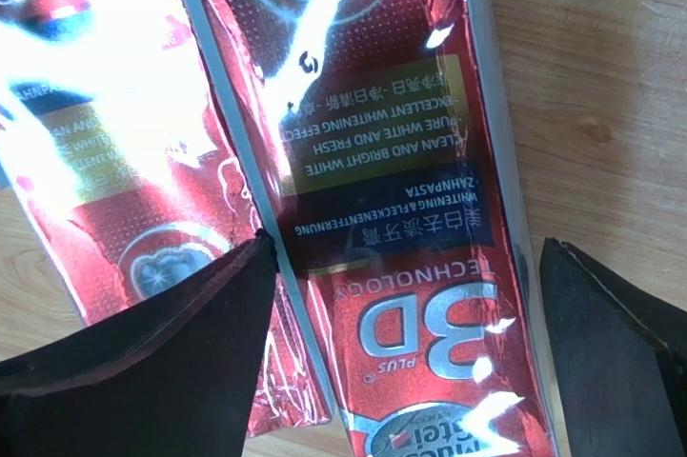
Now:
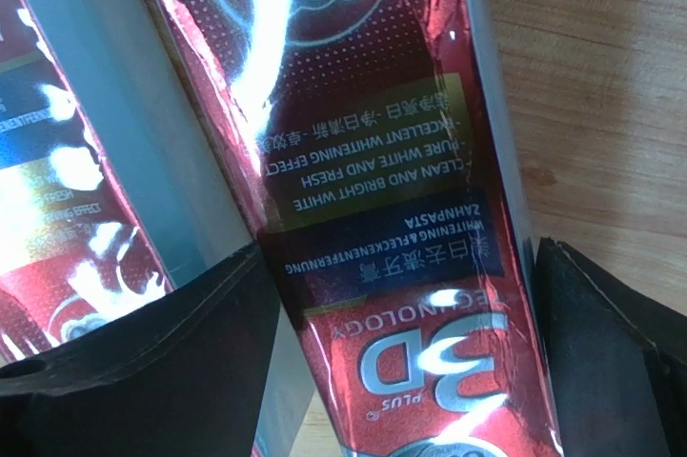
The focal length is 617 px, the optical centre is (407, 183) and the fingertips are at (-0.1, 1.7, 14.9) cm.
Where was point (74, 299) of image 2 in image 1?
[148, 233]
